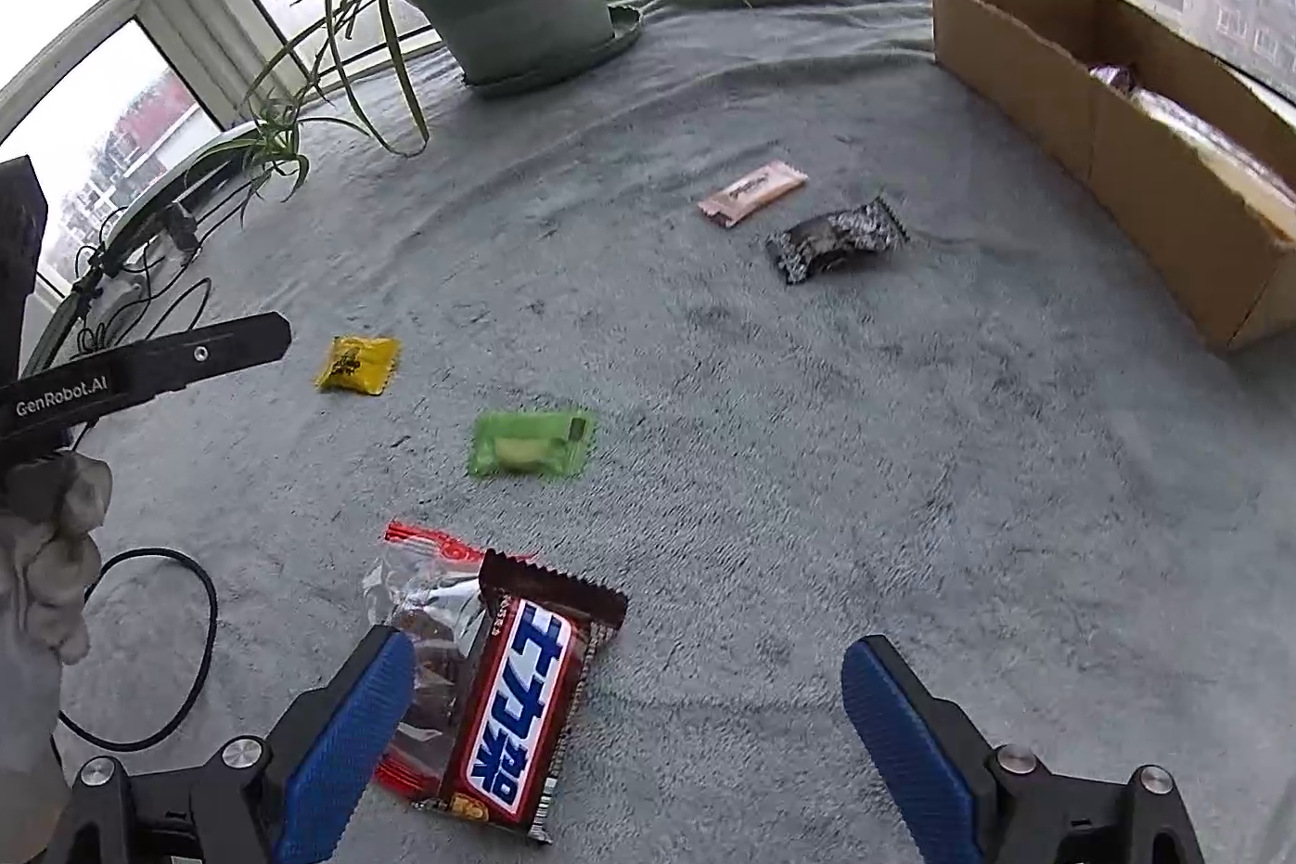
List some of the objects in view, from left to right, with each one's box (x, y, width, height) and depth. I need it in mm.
yellow candy: [316, 336, 85, 59], 233 mm
clear plastic package: [362, 522, 123, 275], 154 mm
brown chocolate bar: [437, 552, 190, 291], 139 mm
green plant saucer: [466, 6, 177, 92], 348 mm
green candy: [468, 409, 127, 68], 186 mm

